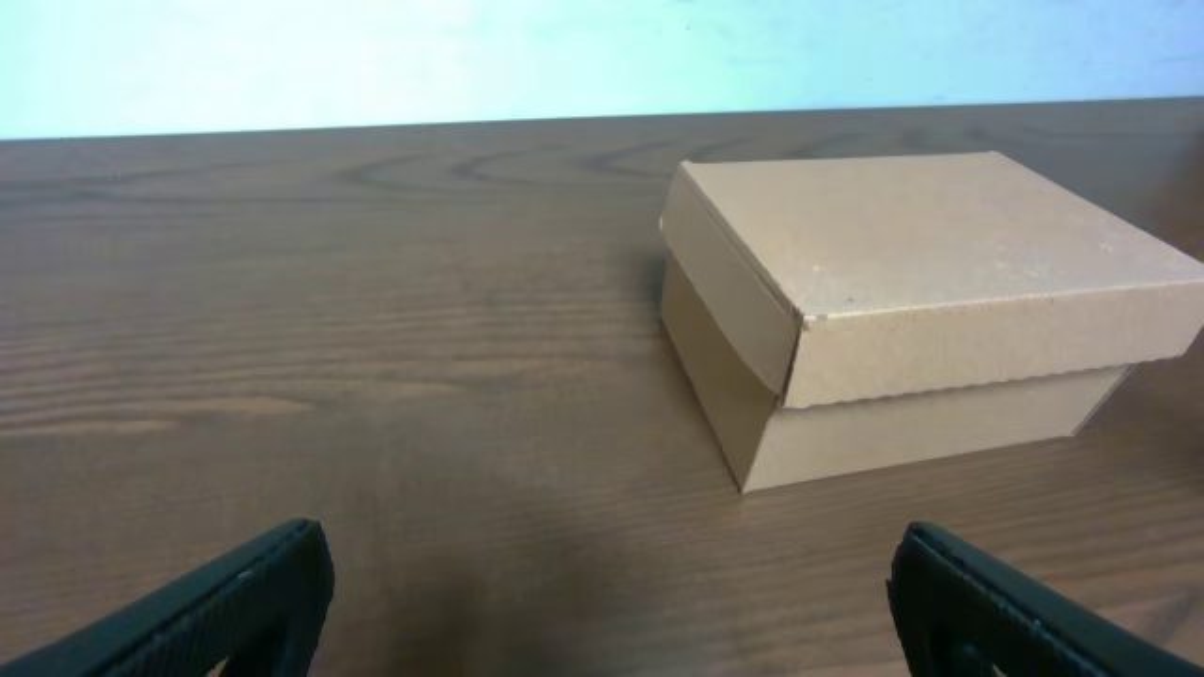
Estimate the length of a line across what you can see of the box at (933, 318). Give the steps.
Physical size: about 15.8 cm
Edge pixels: (928, 156), (938, 455)
Apparent size = sqrt((938 - 928)^2 + (455 - 156)^2) = 299 px
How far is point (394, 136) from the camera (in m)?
0.547
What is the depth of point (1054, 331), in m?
0.245
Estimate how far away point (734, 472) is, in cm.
28.8
